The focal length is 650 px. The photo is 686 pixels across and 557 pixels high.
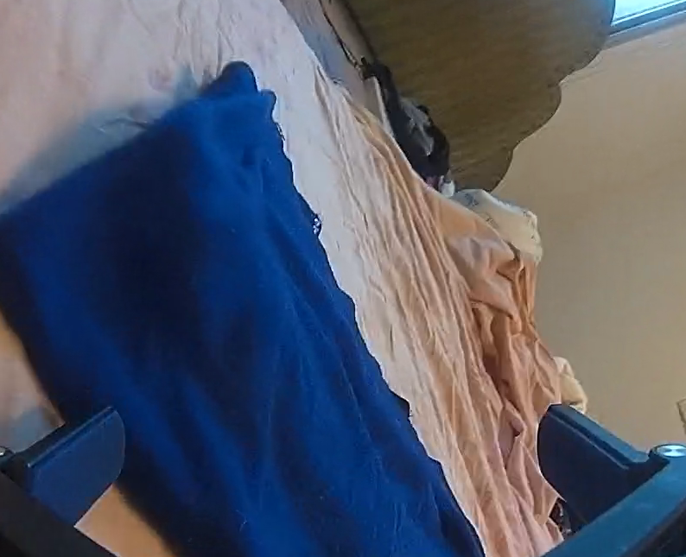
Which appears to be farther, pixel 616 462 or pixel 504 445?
pixel 504 445

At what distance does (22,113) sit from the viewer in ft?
0.551

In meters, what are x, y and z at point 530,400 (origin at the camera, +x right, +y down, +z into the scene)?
(0.328, 0.215, 1.095)

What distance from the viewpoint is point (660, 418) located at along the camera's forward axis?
7.110 feet

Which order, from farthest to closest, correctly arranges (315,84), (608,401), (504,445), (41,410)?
(608,401) → (504,445) → (315,84) → (41,410)

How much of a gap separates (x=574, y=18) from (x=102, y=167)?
1.930m

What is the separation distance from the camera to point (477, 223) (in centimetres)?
111.4

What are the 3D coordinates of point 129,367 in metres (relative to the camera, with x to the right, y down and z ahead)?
(-0.058, 0.025, 0.170)

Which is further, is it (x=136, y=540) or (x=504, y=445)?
(x=504, y=445)

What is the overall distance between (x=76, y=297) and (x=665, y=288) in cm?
252.7

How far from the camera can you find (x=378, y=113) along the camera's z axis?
4.212 ft

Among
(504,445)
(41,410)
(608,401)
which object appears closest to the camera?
(41,410)

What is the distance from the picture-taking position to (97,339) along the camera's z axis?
162 millimetres

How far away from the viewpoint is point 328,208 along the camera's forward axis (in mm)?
494

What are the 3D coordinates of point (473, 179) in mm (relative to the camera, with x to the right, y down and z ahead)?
(497, -375, 2411)

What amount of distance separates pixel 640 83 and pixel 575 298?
867 mm

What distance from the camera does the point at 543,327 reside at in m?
2.429

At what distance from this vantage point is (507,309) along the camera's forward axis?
105.6 cm

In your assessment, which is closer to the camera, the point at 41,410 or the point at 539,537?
the point at 41,410

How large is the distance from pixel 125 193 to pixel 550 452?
0.144 meters

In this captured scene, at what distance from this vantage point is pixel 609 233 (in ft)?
8.061

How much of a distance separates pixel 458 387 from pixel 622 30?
66.86 inches

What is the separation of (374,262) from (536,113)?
5.841 feet
